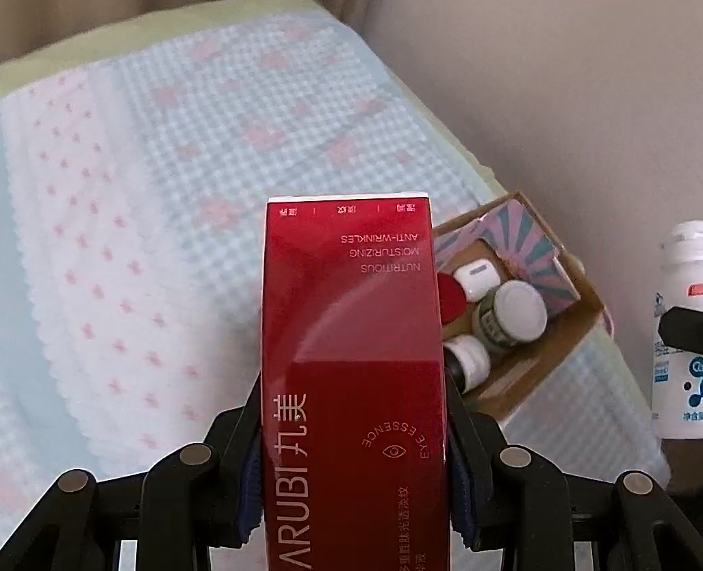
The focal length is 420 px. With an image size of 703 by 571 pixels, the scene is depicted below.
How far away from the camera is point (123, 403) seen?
1.150 ft

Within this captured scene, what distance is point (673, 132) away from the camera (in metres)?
0.434

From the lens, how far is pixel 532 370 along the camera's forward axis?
391mm

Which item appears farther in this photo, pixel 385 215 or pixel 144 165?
pixel 144 165

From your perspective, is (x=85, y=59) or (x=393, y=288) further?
(x=85, y=59)

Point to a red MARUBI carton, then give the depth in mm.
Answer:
(354, 399), 89 mm

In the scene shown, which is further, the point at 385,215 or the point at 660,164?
the point at 660,164

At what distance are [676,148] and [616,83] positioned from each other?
134mm

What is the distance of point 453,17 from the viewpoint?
0.660 metres

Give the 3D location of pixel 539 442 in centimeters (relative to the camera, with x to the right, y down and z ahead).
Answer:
(21.7, 18.2, 42.3)

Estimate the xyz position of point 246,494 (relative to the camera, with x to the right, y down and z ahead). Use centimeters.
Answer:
(-2.1, 4.2, 7.5)

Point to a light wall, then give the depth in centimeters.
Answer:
(665, 57), 39.0 centimeters

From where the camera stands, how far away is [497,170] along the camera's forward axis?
0.746 meters

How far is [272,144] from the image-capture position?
0.533 m

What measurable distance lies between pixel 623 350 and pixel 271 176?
2.189 feet

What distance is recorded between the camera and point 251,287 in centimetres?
43.8

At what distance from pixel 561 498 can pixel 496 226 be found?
45.5 centimetres

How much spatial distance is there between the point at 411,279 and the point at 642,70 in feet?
2.007

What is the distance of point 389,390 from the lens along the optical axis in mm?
89
